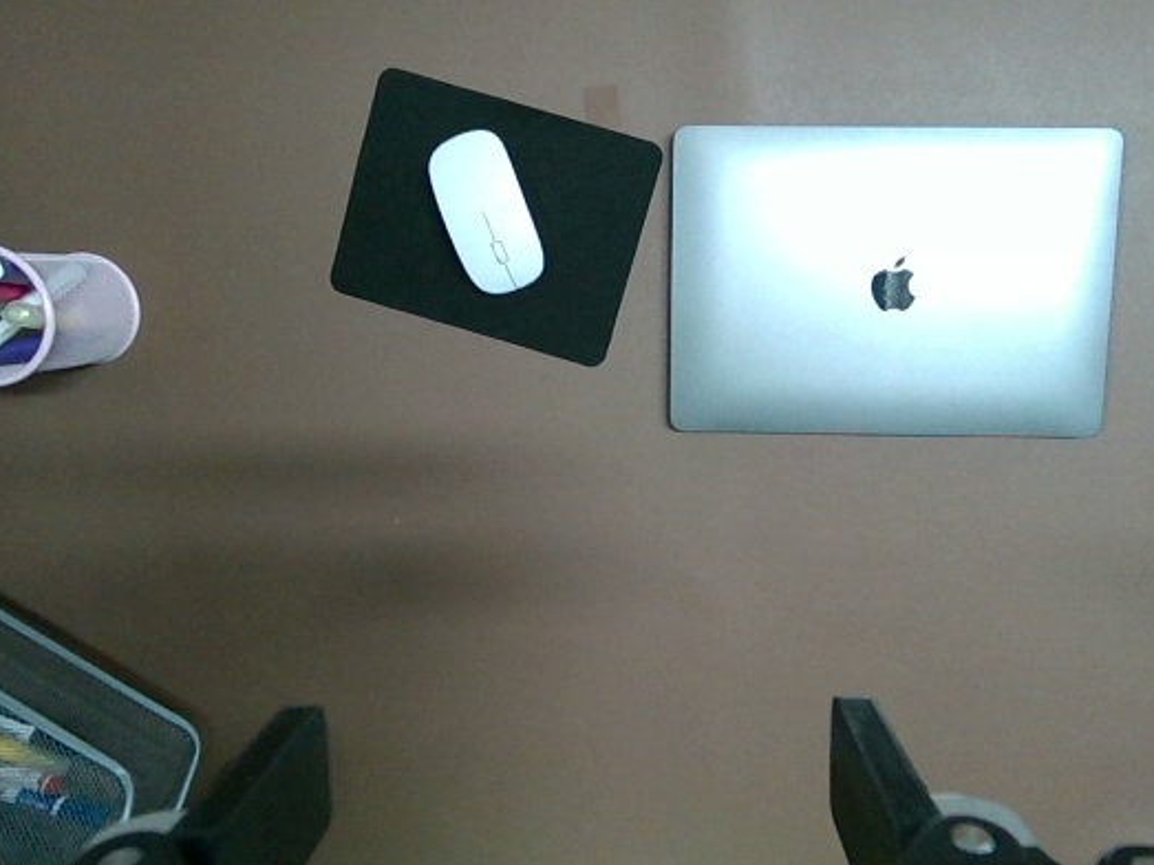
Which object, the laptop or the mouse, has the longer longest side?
laptop
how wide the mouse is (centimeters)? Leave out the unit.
5.6
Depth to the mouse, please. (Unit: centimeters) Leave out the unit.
58.2
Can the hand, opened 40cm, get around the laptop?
Yes.
